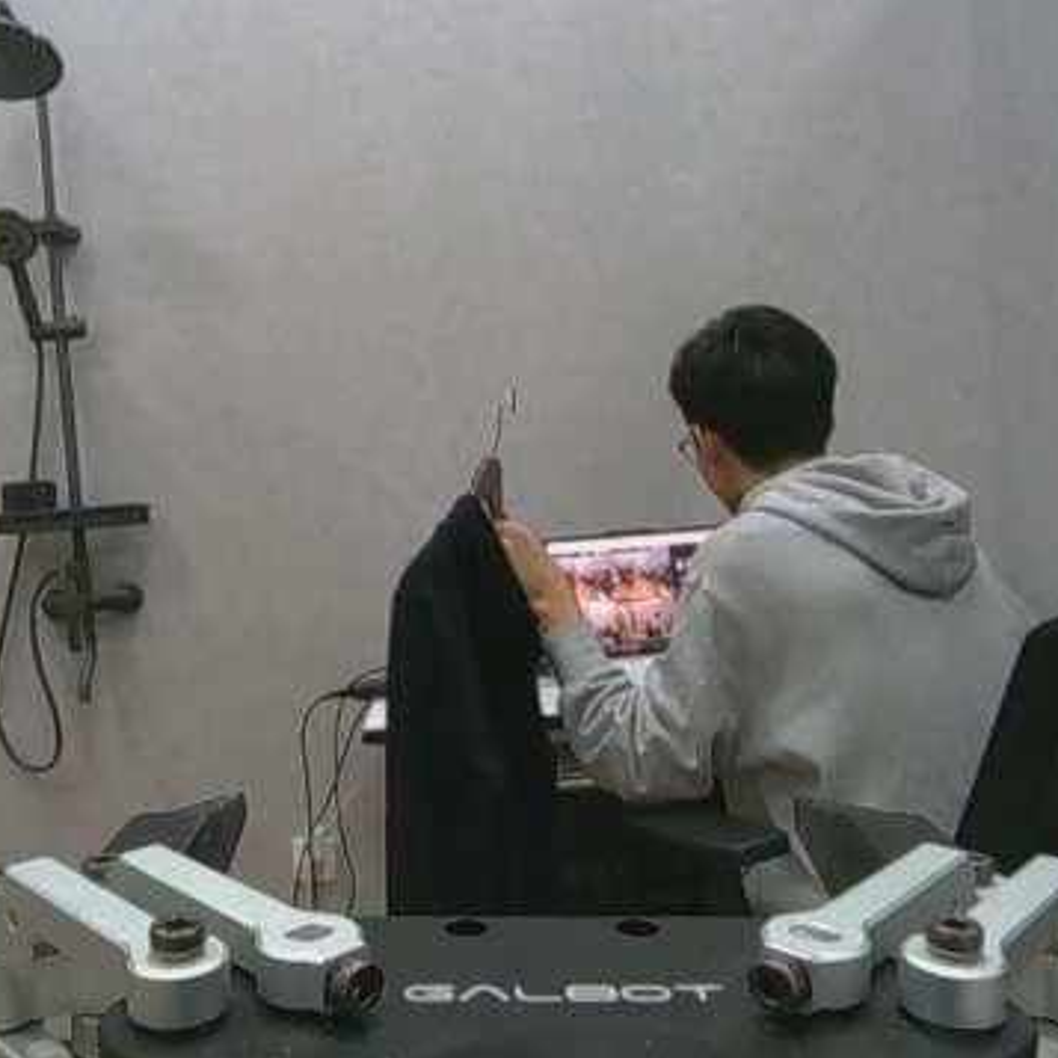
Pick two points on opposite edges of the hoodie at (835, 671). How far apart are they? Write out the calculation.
Actual size ≈ 46.6 cm
Endpoints: (652, 801), (988, 564)
Size in pixels = √((988 - 652)² + (801 - 564)²) = 411 px
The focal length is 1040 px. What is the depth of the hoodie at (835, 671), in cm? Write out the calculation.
Depth = focal length × actual size / size in pixels = 1040 × 46.6 / 411 = 117.9 cm
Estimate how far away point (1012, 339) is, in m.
2.043
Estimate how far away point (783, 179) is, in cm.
209.1
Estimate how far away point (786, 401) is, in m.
1.202
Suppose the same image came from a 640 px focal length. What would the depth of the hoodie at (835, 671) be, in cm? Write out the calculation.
Depth = focal length × actual size / size in pixels = 640 × 46.6 / 411 = 72.6 cm
